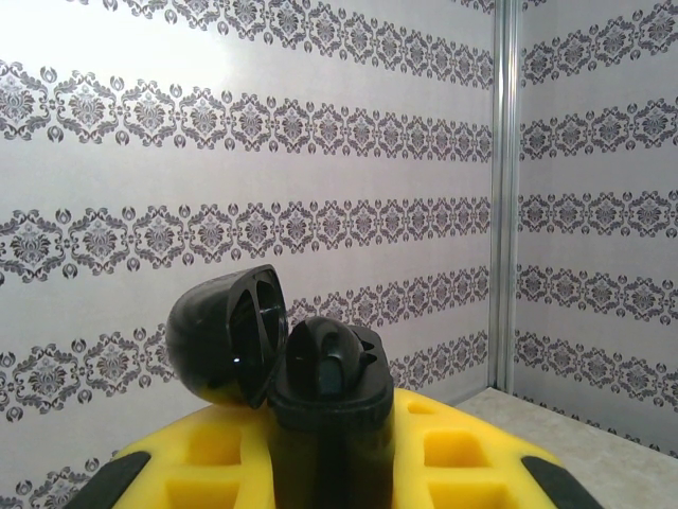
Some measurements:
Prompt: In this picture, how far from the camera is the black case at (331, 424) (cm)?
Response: 6.0 cm

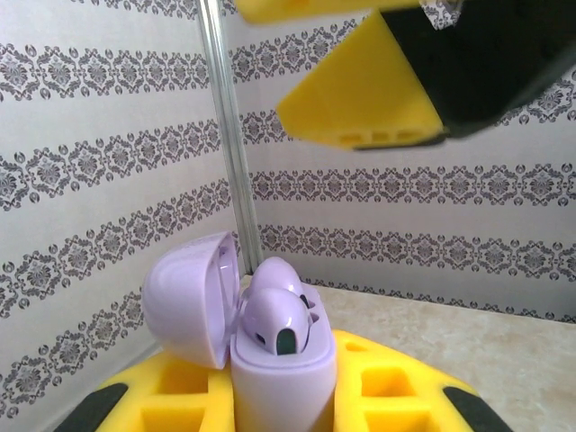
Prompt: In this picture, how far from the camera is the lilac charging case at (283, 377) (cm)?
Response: 5.7 cm

